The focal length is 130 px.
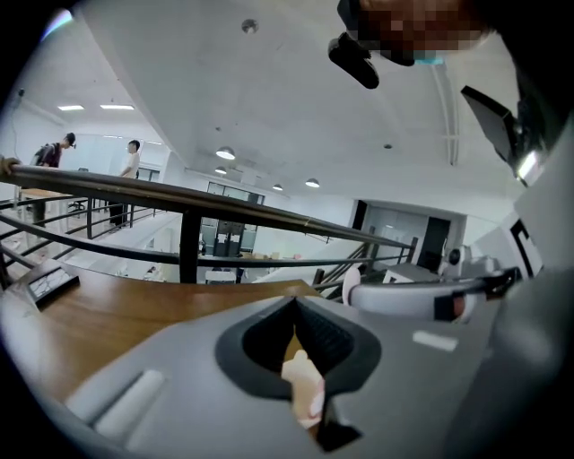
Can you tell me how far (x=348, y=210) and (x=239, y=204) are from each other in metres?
5.01

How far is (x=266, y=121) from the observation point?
10.112 feet

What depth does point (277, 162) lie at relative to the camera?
5589 mm

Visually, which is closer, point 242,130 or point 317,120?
point 317,120

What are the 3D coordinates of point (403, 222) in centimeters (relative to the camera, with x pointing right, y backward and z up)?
(443.1, -441.6, 27.3)

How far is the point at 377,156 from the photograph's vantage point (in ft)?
11.37

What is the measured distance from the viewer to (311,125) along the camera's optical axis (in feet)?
9.94

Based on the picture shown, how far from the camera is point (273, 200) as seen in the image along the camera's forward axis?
8.33 metres

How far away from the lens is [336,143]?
3.54m

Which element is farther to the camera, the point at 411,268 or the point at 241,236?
the point at 241,236

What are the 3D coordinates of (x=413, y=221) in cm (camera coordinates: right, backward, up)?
(467.6, -411.6, 29.9)

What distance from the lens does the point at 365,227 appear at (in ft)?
18.42

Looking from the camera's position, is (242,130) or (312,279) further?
(242,130)

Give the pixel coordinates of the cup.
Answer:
(301, 388)

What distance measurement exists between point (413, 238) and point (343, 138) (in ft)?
11.01

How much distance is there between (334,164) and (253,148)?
3.23m

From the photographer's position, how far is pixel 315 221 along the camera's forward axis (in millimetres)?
630

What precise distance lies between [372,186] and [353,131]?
6.411ft
